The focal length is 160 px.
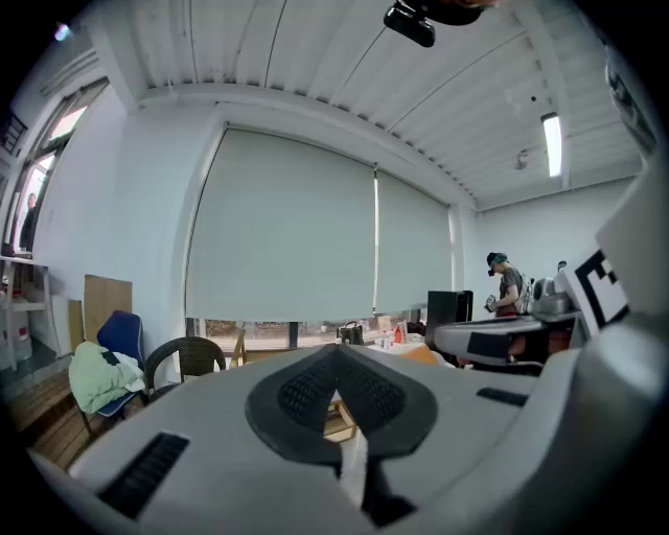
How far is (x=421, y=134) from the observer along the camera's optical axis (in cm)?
153.8

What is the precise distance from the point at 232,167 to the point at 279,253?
925mm

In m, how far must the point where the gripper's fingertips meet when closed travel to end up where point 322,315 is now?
1.356

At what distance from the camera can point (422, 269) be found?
2.056 m

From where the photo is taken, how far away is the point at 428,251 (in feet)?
7.025

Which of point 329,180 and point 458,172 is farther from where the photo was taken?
point 458,172

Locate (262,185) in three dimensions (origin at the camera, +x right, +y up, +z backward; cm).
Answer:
(-63.8, 73.8, -126.0)

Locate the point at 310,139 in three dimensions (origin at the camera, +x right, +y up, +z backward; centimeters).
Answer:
(-25.5, 143.1, -147.4)

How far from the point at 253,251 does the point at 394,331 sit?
5.513ft

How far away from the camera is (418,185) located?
2.178 metres

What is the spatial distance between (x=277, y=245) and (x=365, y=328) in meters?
1.477

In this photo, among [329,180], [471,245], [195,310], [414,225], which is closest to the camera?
[195,310]

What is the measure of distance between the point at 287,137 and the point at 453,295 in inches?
96.70

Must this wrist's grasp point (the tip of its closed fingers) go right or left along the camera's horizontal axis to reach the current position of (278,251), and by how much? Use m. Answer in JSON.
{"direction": "left", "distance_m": 0.474}

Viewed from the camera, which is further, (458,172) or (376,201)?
(458,172)

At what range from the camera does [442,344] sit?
11.6cm

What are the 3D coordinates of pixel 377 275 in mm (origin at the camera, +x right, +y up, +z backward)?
(487, -91, -1704)

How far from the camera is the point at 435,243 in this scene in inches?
88.56

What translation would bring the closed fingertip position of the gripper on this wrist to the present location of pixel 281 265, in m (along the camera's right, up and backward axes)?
(-0.447, 0.064, -1.182)

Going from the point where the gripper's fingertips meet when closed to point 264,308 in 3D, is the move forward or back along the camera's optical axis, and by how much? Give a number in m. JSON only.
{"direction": "forward", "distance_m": 1.100}

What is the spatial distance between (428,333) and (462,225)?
2.144m

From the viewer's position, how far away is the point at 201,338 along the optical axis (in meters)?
0.831

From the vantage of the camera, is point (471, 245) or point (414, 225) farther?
point (471, 245)

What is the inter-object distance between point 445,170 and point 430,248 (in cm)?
139.3

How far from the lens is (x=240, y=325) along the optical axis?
136.4 centimetres

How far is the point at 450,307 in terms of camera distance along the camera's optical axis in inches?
57.84

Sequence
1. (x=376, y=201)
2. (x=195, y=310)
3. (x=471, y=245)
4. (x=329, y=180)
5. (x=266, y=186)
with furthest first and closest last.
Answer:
(x=471, y=245) > (x=376, y=201) > (x=329, y=180) > (x=266, y=186) > (x=195, y=310)
